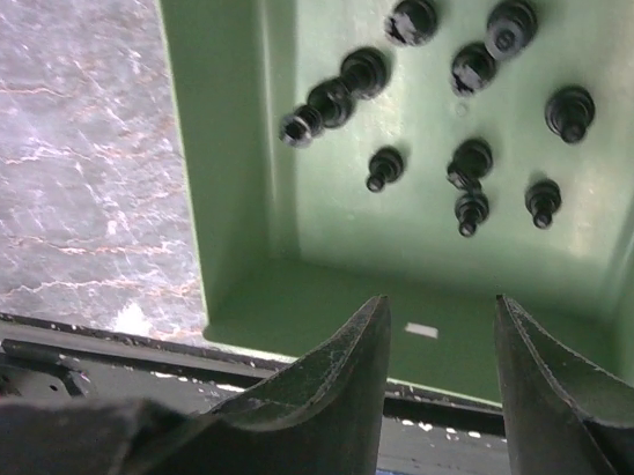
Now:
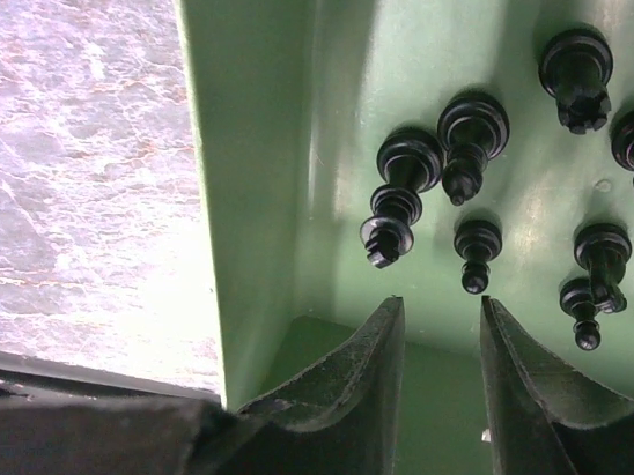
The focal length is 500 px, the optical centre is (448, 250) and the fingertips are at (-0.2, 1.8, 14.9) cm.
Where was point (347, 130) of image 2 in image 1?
[288, 88]
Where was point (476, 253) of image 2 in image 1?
[381, 168]
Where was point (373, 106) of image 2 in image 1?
[301, 71]
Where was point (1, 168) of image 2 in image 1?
[76, 151]
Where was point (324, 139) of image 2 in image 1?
[274, 98]
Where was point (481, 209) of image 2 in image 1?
[385, 140]
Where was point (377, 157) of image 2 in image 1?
[306, 102]
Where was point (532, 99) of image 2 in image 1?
[399, 50]
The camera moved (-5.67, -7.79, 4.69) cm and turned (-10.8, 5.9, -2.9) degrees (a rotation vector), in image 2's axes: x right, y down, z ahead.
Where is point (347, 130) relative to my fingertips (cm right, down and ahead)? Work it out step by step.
Match in image 1: (288, 88)
Lens distortion: small
Without the rotation = (288, 88) rotated by (10.8, -5.9, 2.9) degrees = (224, -45)
Shift in y = -45 - 130 = -175 px
Pixels from centre = -45 - 250 = -295 px
Depth = (focal length * move down - pixels from centre * move ahead) / shift = (500 * (-7.79) - (-295) * 4.69) / (-175) = (-3895 - (-1383.55)) / (-175) = -2511.45 / (-175) = 14.4 cm
Right of the camera = (x - centre x) * depth / focal length = (347 - 448) * 14.4 / 500 = -2.9 cm
Down from the camera = (y - centre y) * depth / focal length = (130 - 250) * 14.4 / 500 = -3.5 cm
Offset = (right, down, depth) - fingertips = (-2.9, -3.5, 14.4) - (-0.2, 1.8, 14.9) = (-2.7, -5.3, -0.5) cm
Between the fingers? no
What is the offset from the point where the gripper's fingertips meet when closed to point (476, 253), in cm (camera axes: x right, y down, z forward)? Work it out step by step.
Match in image 1: (381, 168)
Lens distortion: small
Without the rotation = (381, 168) rotated by (10.8, -5.9, 2.9) degrees = (330, 59)
Shift in y = 59 - 253 = -194 px
Pixels from centre = 59 - 250 = -191 px
Depth = (focal length * move down - pixels from centre * move ahead) / shift = (500 * (-7.79) - (-191) * 4.69) / (-194) = (-3895 - (-895.79)) / (-194) = -2999.21 / (-194) = 15.5 cm
Right of the camera = (x - centre x) * depth / focal length = (476 - 448) * 15.5 / 500 = 0.9 cm
Down from the camera = (y - centre y) * depth / focal length = (253 - 250) * 15.5 / 500 = 0.1 cm
Offset = (right, down, depth) - fingertips = (0.9, 0.1, 15.5) - (-0.2, 1.8, 14.9) = (1.1, -1.7, 0.6) cm
Between the fingers? no
